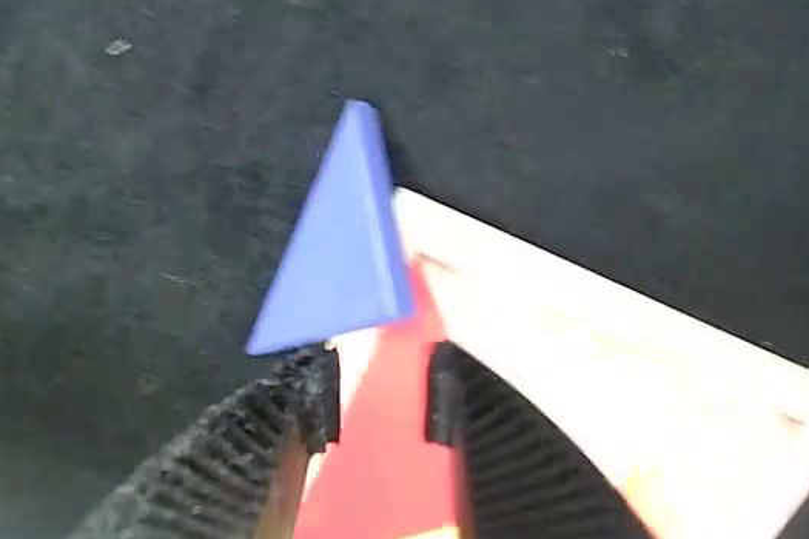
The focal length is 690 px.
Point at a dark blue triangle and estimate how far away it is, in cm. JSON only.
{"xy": [339, 251], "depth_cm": 15.2}
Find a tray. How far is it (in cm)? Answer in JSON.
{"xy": [765, 390], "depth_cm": 16.7}
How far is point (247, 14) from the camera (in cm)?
14.4
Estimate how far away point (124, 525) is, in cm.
8.5
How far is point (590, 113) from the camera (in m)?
0.148
